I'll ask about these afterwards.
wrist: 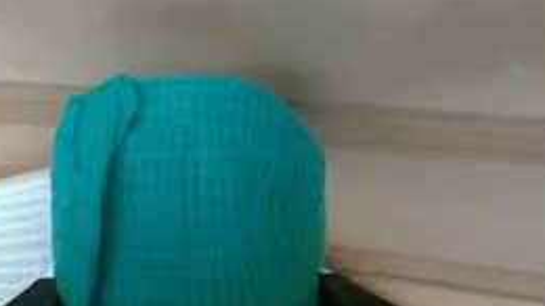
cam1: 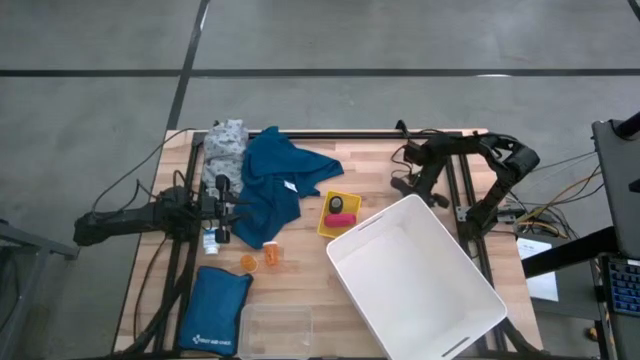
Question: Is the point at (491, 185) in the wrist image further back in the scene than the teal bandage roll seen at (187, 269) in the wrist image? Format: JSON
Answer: {"answer": true}

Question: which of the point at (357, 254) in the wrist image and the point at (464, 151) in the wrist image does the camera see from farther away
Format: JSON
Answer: {"answer": "point at (357, 254) in the wrist image"}

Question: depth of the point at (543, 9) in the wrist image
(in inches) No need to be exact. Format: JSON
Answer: {"answer_in": 4}

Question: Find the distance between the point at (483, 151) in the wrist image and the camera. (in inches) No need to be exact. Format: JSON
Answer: {"answer_in": 5}

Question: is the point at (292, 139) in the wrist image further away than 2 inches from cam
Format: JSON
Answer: {"answer": true}

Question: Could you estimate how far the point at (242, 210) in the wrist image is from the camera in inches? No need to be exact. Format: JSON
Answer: {"answer_in": 4}

